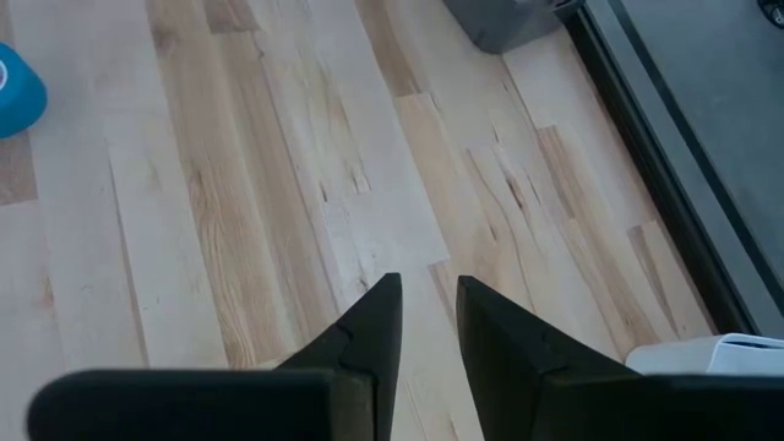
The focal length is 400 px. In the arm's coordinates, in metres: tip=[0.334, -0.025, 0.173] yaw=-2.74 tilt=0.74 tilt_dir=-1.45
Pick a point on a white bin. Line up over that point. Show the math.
White bin: at (733, 354)
Going straight down, the gripper lands at: (342, 334)
Error right in the image ~ 0.281 m
Error up in the image ~ -0.015 m
Image right, in the arm's axes = (cos(yaw), sin(yaw)) = (cos(-2.74), sin(-2.74)) = (-0.920, -0.391)
Image up, in the arm's axes = (-sin(yaw), cos(yaw)) = (0.391, -0.920)
Move = error right * image right + error up * image up = 0.281 * (-0.920, -0.391) + (-0.015) * (0.391, -0.920) = (-0.264, -0.096) m
Target = tip + move = (0.334, -0.025) + (-0.264, -0.096) = (0.070, -0.121) m
Distance to move = sqrt((-0.264)**2 + (-0.096)**2) = 0.281 m
Lined up before moving (within 0.02 m)? 0.281 >= 0.02, so no
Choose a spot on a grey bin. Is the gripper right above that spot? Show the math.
Grey bin: at (502, 23)
Going straight down, the gripper lands at: (342, 334)
Error right in the image ~ 0.126 m
Error up in the image ~ 0.265 m
Image right, in the arm's axes = (cos(yaw), sin(yaw)) = (cos(-2.74), sin(-2.74)) = (-0.920, -0.391)
Image up, in the arm's axes = (-sin(yaw), cos(yaw)) = (0.391, -0.920)
Move = error right * image right + error up * image up = 0.126 * (-0.920, -0.391) + 0.265 * (0.391, -0.920) = (-0.012, -0.293) m
Target = tip + move = (0.334, -0.025) + (-0.012, -0.293) = (0.322, -0.318) m
Distance to move = sqrt((-0.012)**2 + (-0.293)**2) = 0.293 m
Lined up (within 0.02 m)? 0.293 >= 0.02, so no
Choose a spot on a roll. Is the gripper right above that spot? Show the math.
Roll: at (22, 91)
Going straight down, the gripper lands at: (342, 334)
Error right in the image ~ -0.219 m
Error up in the image ~ 0.147 m
Image right, in the arm's axes = (cos(yaw), sin(yaw)) = (cos(-2.74), sin(-2.74)) = (-0.920, -0.391)
Image up, in the arm's axes = (-sin(yaw), cos(yaw)) = (0.391, -0.920)
Move = error right * image right + error up * image up = -0.219 * (-0.920, -0.391) + 0.147 * (0.391, -0.920) = (0.259, -0.050) m
Target = tip + move = (0.334, -0.025) + (0.259, -0.050) = (0.593, -0.075) m
Distance to move = sqrt(0.259**2 + (-0.050)**2) = 0.264 m
Lined up (within 0.02 m)? 0.264 >= 0.02, so no
